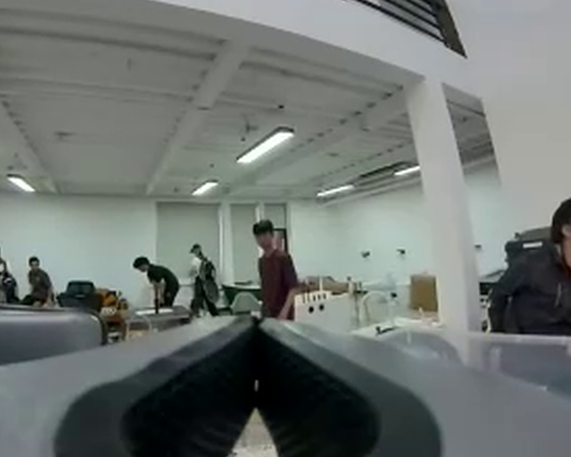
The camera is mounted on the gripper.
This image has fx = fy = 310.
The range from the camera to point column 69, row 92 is 208.3 cm.
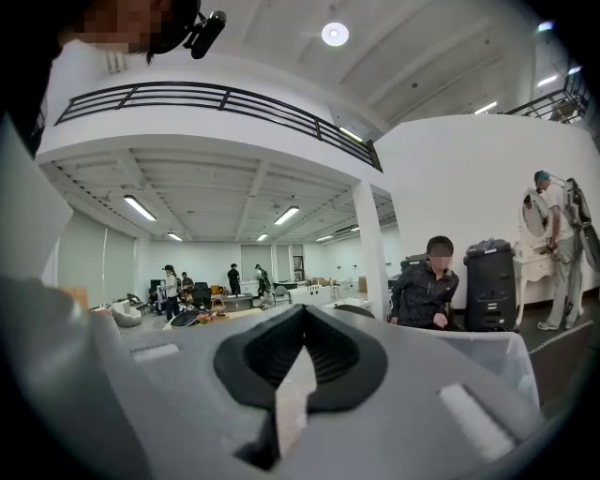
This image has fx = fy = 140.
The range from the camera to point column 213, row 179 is 200.0 cm.
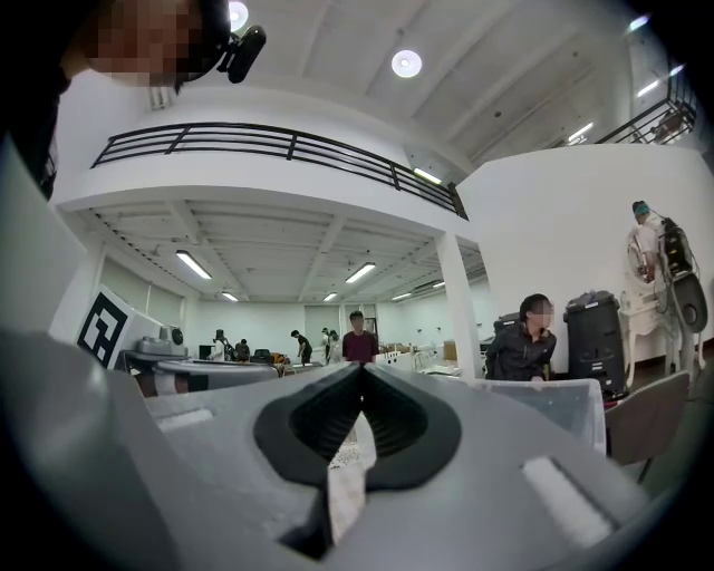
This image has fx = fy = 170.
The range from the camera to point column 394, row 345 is 561.1 cm.
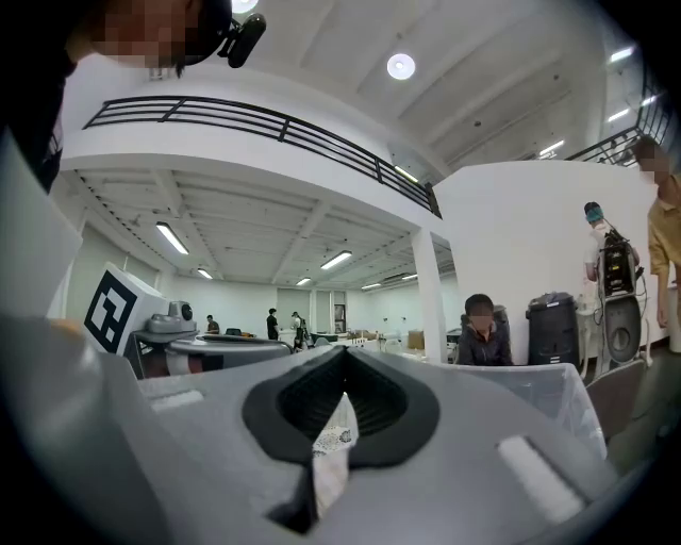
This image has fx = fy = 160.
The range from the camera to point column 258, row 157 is 117.3 cm.
